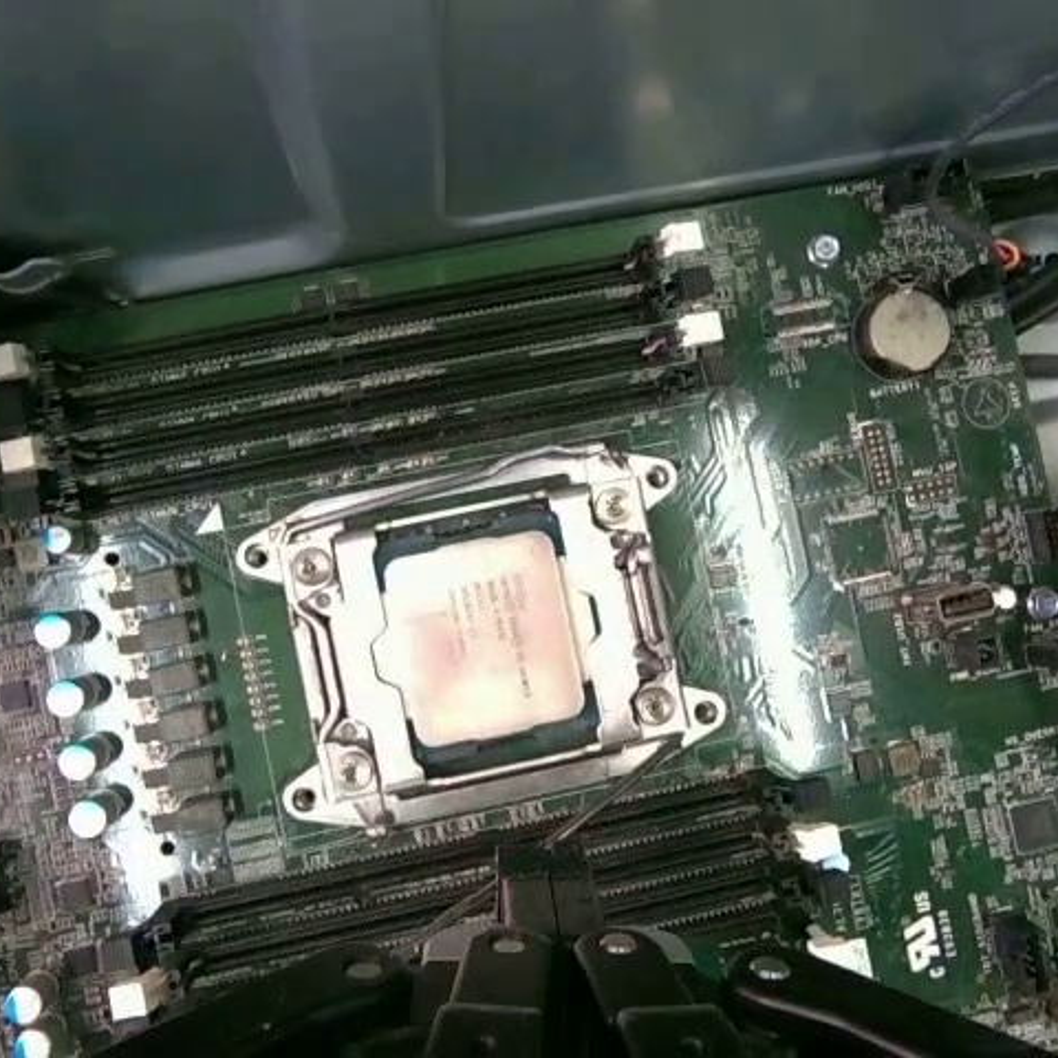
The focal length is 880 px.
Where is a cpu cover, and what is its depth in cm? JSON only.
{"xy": [633, 591], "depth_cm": 19.8}
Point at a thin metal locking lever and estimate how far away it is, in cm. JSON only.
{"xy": [602, 803], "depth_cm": 20.0}
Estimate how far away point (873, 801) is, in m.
0.206
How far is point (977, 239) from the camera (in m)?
0.196
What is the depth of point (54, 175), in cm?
14.9
